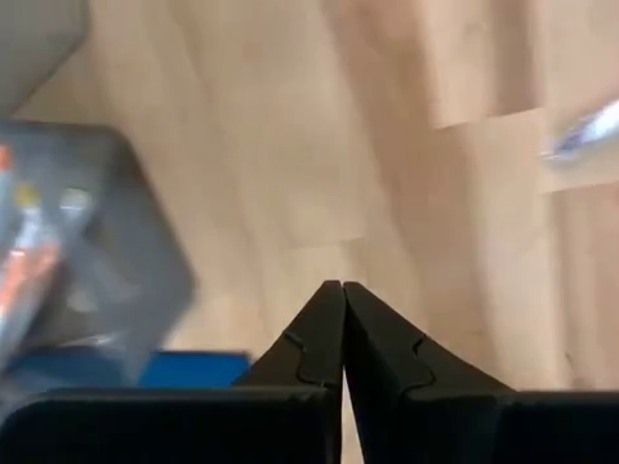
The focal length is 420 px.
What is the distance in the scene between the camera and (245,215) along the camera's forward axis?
0.778 ft

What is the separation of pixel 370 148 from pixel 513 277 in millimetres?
99

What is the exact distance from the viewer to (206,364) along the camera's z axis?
273mm

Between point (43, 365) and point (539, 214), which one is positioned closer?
point (539, 214)

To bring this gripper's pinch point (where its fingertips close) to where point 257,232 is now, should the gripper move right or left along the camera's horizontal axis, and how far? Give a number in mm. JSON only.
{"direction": "left", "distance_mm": 39}

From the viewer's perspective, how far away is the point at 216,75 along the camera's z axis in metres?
0.22

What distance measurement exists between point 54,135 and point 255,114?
0.11m

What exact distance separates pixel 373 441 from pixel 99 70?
23.8cm

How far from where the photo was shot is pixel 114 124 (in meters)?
0.24

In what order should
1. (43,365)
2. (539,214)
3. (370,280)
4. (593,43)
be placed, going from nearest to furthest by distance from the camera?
(593,43), (539,214), (370,280), (43,365)

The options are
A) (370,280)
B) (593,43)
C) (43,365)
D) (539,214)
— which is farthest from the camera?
(43,365)

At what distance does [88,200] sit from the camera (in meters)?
0.22

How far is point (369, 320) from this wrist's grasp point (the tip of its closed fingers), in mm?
26

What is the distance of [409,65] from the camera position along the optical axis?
0.20 m

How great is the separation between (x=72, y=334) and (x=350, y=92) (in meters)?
0.25

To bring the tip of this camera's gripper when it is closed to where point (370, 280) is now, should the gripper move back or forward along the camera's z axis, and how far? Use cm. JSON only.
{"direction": "forward", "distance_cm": 12.3}

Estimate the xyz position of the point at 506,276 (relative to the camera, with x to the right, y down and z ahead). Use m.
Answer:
(0.101, 0.023, 0.215)

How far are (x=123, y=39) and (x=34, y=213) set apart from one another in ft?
0.34

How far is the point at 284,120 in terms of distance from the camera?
0.708 ft

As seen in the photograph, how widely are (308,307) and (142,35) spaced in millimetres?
195

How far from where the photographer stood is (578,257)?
0.20 m

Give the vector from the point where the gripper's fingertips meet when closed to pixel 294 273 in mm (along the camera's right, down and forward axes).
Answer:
(-18, 4, 132)

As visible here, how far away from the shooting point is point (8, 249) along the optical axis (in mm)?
230

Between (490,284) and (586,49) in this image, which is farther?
(490,284)

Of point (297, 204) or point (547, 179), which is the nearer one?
point (547, 179)

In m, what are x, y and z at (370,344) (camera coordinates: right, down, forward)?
(0.011, 0.020, 0.073)

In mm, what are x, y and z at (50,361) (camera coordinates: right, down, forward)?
(-180, 90, 286)
